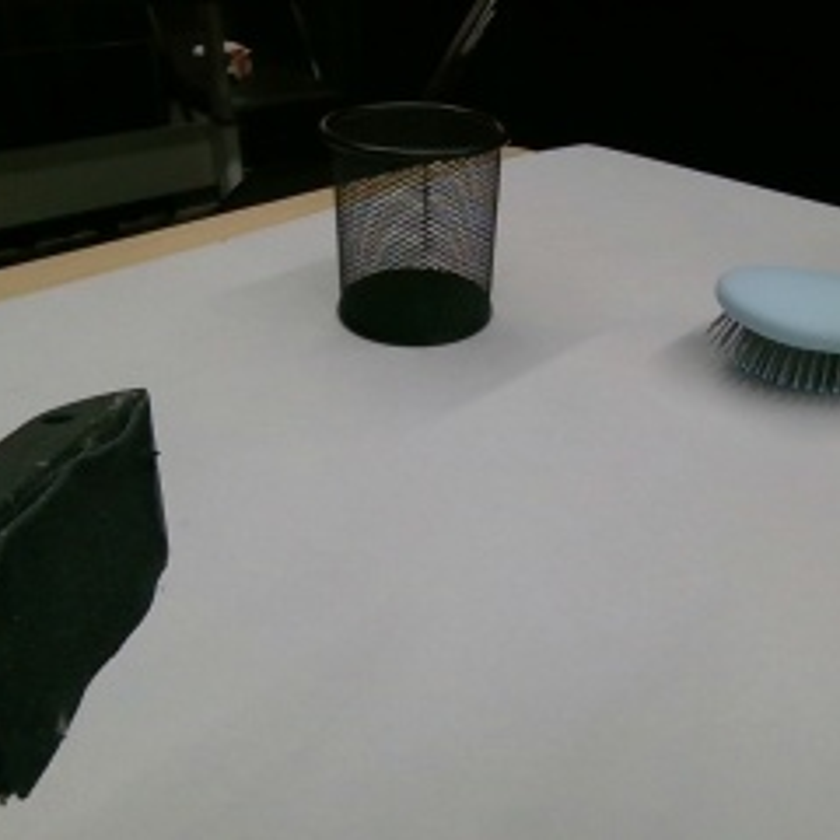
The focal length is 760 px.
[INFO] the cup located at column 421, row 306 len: 12.6 cm.
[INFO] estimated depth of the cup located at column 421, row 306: 37.2 cm.
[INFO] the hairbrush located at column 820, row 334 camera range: 34.3 cm.
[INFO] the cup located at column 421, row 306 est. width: 7.5 cm.
